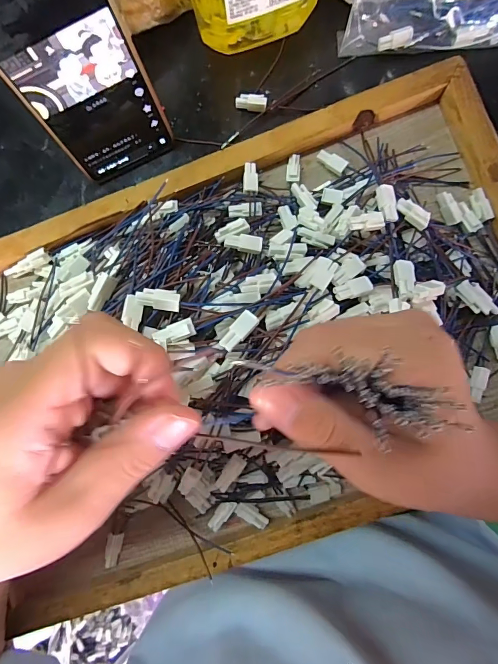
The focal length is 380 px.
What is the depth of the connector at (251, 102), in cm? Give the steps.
Edge pixels: (234, 102), (267, 103)
Physical size ≈ 2.7 cm
Size in pixels = √((267 − 234)² + (103 − 102)²) = 33 px
Distance from the camera = focal length × physical size ÷ size in pixels = 380 × 2.7 ÷ 33 = 31.1 cm
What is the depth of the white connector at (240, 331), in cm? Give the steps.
Edge pixels: (253, 314), (223, 349)
Physical size ≈ 2.6 cm
Size in pixels = √((253 − 223)² + (349 − 314)²) = 46 px
Distance from the camera = focal length × physical size ÷ size in pixels = 380 × 2.6 ÷ 46 = 21.5 cm
